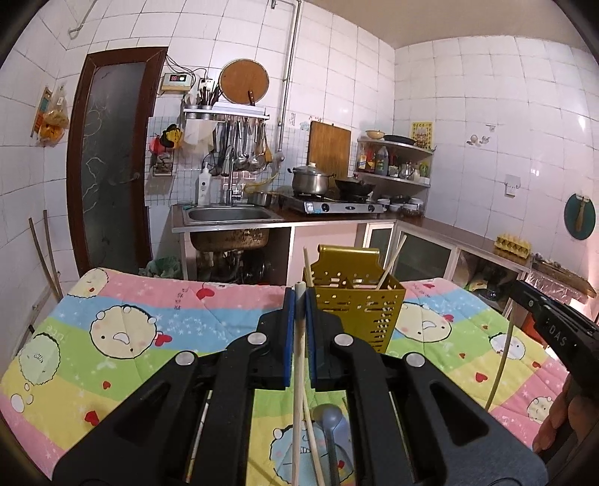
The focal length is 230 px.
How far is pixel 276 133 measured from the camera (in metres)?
1.59

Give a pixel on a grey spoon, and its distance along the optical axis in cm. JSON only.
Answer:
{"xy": [330, 419], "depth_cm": 21.5}

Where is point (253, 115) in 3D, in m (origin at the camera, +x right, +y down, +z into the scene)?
(-0.314, -0.841, 1.409)

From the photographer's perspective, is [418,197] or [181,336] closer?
[181,336]

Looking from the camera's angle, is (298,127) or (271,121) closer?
(271,121)

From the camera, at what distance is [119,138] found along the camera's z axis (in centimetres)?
106.3

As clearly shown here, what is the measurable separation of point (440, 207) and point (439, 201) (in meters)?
0.06

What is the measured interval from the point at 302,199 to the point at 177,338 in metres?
1.17

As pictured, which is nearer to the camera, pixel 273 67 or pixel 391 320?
pixel 391 320

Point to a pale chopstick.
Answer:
(298, 374)

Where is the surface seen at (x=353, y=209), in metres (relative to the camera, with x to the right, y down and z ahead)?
(0.364, -0.196, 1.521)

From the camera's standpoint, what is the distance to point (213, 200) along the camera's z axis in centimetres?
147.2

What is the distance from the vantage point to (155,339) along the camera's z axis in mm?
303

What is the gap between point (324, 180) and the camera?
1455 millimetres

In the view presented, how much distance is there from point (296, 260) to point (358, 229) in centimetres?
51.5

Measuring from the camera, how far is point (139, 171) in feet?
3.95

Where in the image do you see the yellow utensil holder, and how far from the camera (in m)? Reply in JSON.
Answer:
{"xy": [358, 305], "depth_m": 0.313}

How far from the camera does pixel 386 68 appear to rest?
6.331ft

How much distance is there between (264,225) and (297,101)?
1132mm

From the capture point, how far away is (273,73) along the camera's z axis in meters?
1.43

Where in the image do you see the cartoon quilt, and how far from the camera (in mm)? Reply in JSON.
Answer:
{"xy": [131, 337], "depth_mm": 288}
